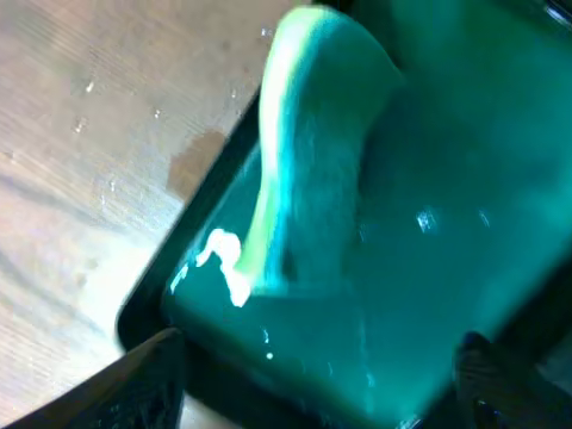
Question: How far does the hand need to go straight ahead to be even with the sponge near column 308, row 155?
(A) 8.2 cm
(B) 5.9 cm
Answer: A

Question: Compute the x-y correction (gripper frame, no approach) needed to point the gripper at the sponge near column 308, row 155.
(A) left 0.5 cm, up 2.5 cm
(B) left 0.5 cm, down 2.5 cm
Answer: A

